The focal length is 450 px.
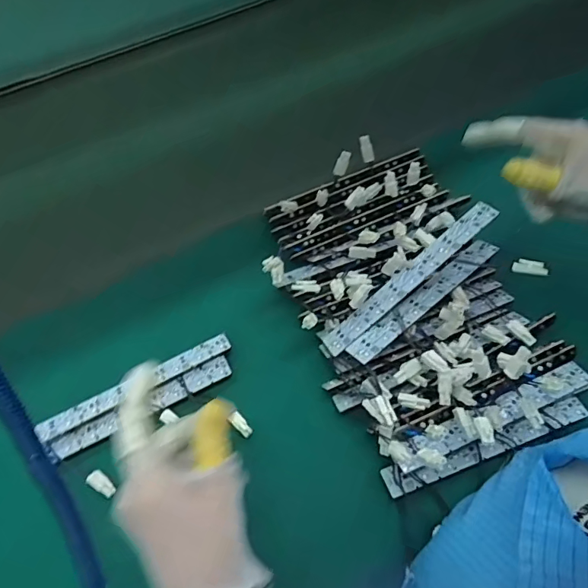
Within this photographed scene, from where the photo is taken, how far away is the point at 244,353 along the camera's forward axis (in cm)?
44.4

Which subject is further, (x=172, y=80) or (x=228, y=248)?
(x=172, y=80)

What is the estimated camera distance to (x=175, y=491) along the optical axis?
0.874ft

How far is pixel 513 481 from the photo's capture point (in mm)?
291

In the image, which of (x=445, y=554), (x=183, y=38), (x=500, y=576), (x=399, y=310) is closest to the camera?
(x=500, y=576)

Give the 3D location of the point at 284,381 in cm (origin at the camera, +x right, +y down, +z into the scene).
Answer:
(-0.9, 8.6, 44.1)

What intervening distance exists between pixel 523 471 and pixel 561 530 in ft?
0.31

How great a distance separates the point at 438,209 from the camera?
499 mm

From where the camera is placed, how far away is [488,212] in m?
0.40

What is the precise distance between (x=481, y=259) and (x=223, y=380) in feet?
0.92

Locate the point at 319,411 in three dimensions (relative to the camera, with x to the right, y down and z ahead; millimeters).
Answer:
(25, 114, 433)

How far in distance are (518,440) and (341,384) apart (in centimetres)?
15.9

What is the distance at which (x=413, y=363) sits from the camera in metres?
0.39

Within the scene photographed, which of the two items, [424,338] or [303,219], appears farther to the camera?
[303,219]

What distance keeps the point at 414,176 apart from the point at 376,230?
70 mm

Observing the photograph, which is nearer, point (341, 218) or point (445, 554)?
point (445, 554)

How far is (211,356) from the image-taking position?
434mm

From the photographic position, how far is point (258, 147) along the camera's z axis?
766 mm

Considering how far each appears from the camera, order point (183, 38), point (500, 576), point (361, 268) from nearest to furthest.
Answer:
point (500, 576) → point (361, 268) → point (183, 38)

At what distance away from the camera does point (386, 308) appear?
408mm

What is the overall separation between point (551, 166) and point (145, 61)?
607 millimetres

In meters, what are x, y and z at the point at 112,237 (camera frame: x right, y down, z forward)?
(-0.202, -0.063, 0.493)

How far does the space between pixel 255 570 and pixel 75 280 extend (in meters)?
0.36
